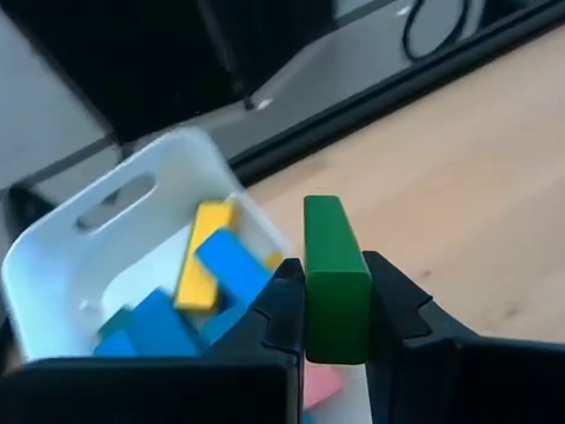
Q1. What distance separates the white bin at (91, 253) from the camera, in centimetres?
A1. Roughly 25.7 centimetres.

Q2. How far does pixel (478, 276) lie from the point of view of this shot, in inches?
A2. Around 9.4 inches.

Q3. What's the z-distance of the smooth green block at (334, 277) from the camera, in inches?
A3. The smooth green block at (334, 277) sits about 3.3 inches away.

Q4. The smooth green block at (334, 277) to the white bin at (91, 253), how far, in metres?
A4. Best guess: 0.225 metres.

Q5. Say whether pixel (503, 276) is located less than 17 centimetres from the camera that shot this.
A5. No

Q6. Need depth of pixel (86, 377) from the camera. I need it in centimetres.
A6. 3.5 centimetres from the camera.

